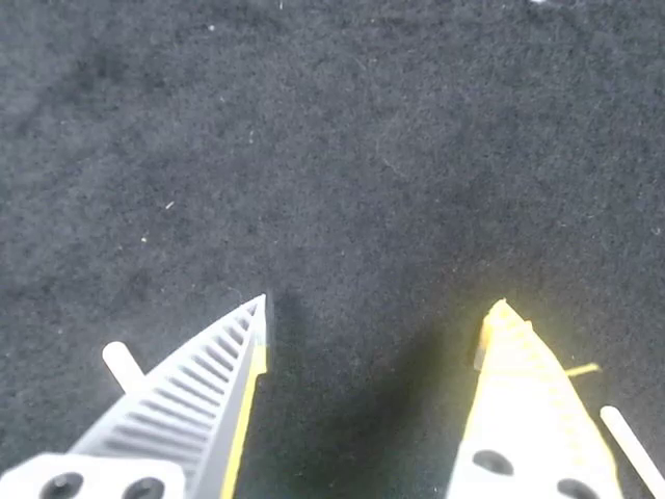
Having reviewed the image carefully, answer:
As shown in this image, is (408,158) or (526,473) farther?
(408,158)

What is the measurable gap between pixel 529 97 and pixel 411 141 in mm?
41

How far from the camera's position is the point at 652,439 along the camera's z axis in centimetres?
17.7

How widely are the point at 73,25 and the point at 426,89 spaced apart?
0.323ft

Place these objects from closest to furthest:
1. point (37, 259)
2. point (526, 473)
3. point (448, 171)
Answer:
point (526, 473)
point (37, 259)
point (448, 171)

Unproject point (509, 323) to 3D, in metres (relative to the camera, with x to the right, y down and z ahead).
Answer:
(0.045, 0.019, 0.118)

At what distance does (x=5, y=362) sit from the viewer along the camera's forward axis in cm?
12.9

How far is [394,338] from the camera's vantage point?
15.1cm

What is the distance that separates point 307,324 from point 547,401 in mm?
74

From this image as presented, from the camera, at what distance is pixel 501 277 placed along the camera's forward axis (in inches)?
6.13

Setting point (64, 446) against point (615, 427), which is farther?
point (615, 427)

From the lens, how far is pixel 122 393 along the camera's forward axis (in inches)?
5.35

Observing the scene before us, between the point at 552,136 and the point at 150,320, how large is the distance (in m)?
0.137

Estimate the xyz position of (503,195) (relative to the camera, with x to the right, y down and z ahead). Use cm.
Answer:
(5.5, -1.7, 15.2)

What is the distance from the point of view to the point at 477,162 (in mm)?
149

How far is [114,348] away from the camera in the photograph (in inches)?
5.25

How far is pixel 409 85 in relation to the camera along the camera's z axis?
0.464 ft

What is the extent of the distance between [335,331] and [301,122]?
0.064m

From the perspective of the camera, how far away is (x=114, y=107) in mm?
126

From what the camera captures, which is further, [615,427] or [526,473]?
[615,427]

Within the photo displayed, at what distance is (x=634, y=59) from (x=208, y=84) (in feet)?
0.451

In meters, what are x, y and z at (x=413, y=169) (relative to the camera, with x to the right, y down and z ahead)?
(0.025, -0.025, 0.145)

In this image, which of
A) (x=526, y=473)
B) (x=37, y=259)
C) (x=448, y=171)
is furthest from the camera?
(x=448, y=171)
